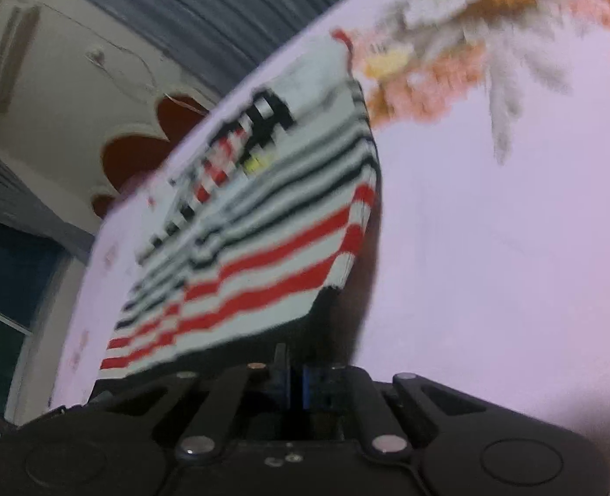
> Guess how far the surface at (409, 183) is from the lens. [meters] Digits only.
0.194
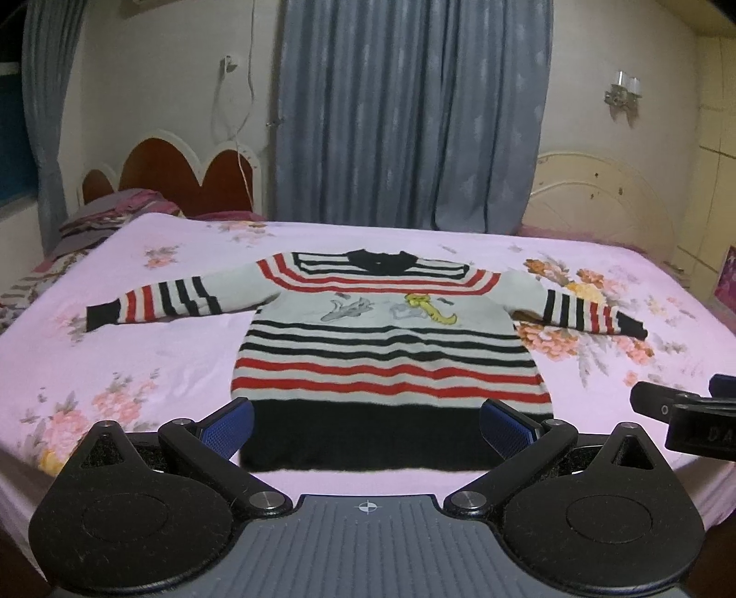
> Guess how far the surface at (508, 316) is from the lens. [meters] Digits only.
0.599
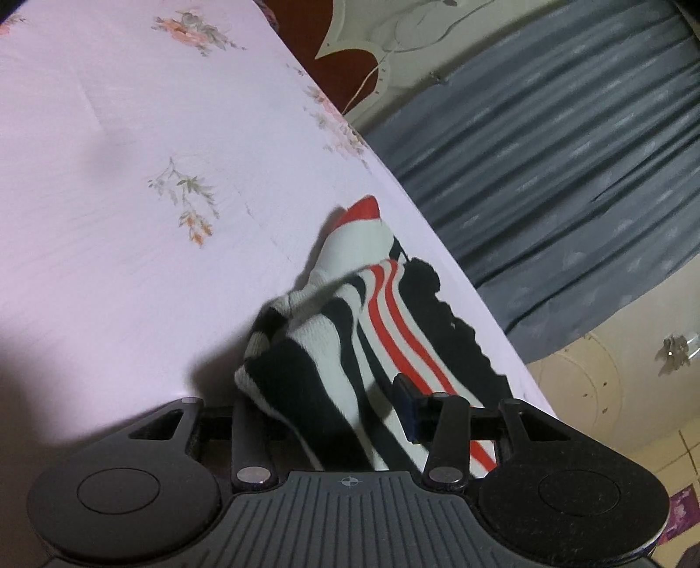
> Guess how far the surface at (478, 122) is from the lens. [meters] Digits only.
1.238
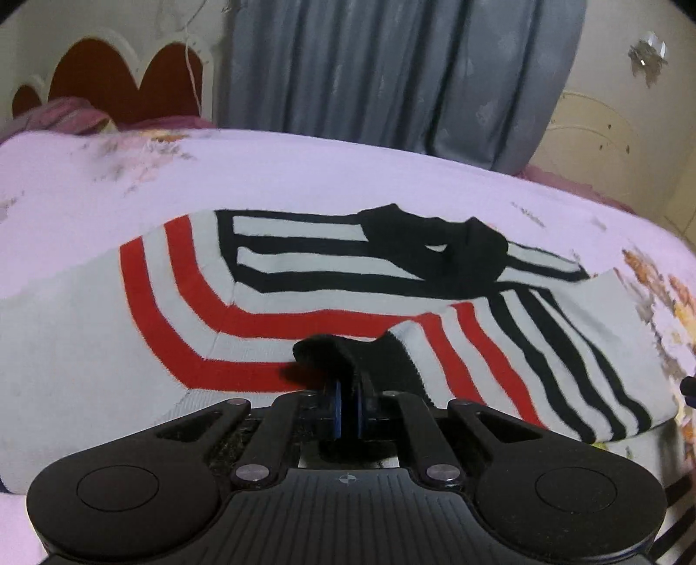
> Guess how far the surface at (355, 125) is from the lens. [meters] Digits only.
1.311
